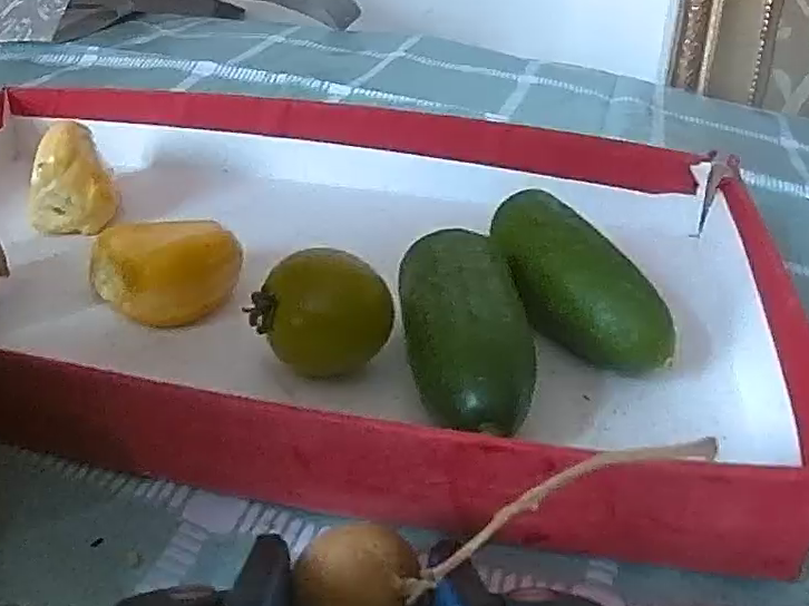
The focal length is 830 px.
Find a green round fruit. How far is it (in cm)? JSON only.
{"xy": [325, 310], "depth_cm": 21.6}
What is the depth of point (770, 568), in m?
0.168
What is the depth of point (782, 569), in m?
0.168
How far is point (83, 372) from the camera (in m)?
0.176
